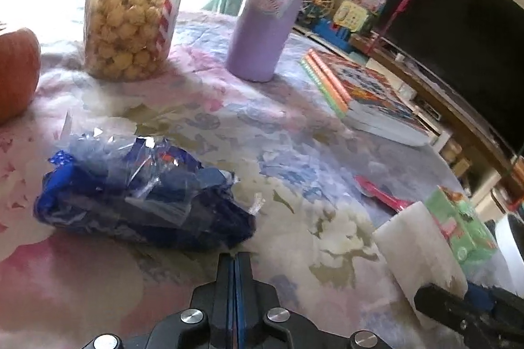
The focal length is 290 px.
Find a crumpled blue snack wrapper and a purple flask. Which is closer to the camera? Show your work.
Crumpled blue snack wrapper: at (143, 197), depth: about 11.4 cm
Purple flask: at (272, 2), depth: about 22.6 cm
Compare the depths: 11.4 < 22.6
Answer: crumpled blue snack wrapper
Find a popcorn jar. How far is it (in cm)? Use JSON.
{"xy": [134, 11], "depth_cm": 18.9}
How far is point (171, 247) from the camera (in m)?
0.14
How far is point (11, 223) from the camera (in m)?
0.12
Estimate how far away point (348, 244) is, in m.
0.18
